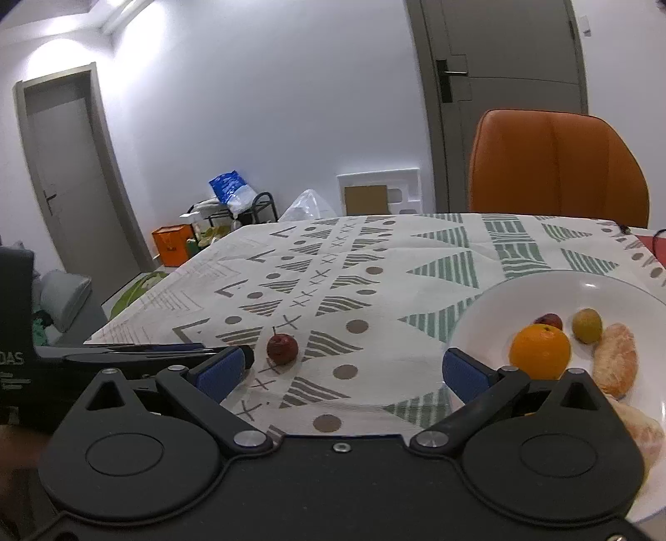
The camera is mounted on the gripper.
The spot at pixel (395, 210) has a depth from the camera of 67.1 inches.
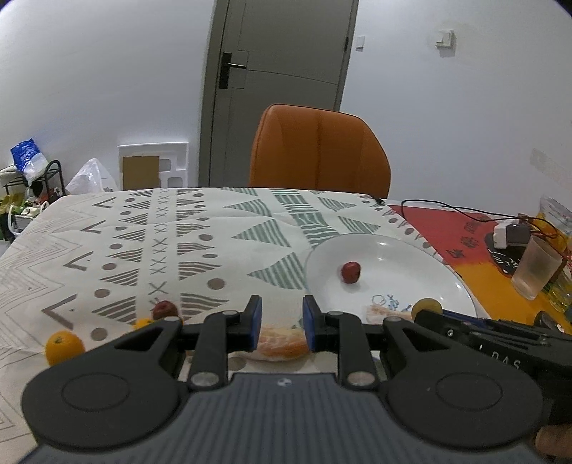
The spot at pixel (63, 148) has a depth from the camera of 48.5 inches.
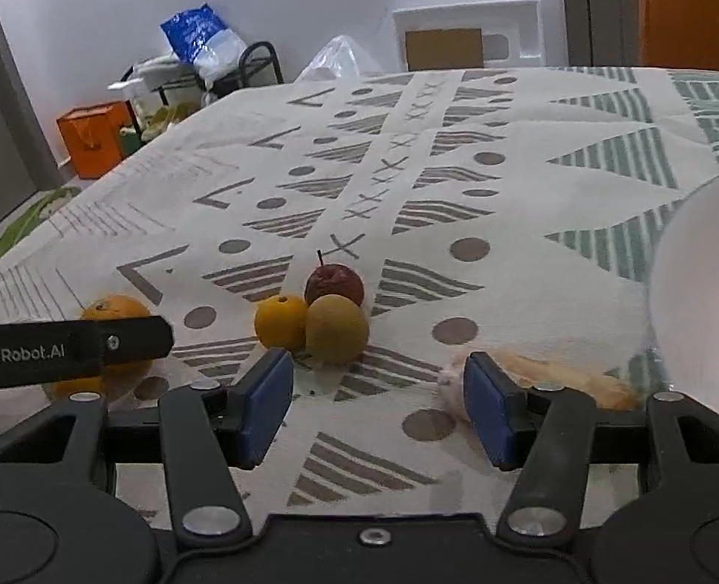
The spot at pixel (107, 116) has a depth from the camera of 85.3 inches.
